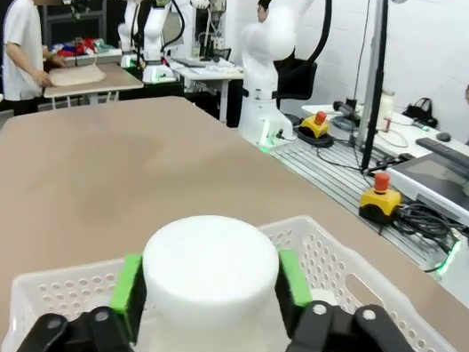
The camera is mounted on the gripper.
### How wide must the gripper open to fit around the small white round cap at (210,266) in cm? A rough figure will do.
5

